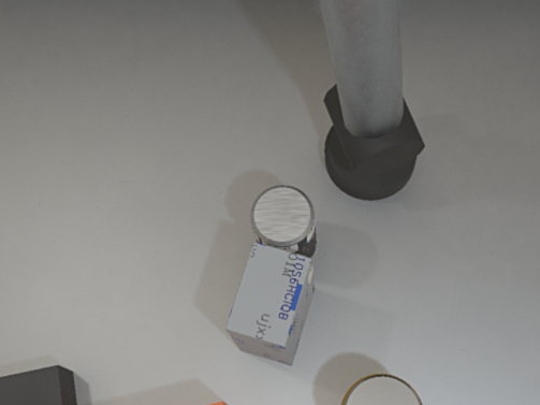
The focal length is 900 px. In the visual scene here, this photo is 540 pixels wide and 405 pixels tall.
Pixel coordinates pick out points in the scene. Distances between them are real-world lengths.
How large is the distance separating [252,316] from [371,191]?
0.234m

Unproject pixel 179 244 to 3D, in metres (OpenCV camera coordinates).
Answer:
(-0.104, 0.048, 1.044)

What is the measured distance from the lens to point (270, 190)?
3.043ft

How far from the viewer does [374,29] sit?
67.8cm

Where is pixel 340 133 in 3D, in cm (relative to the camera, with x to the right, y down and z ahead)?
(7.5, -7.3, 94.3)

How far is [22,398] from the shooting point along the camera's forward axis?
3.104 feet

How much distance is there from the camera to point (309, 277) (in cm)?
90.9

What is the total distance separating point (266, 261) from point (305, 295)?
6.8 cm

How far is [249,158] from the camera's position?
1.070m

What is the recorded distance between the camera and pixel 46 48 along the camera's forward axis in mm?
1131

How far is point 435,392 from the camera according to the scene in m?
0.974

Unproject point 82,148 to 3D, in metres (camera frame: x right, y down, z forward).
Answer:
(-0.225, -0.065, 1.088)

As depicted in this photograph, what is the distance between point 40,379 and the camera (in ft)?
3.118

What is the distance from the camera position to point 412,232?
102.9 centimetres
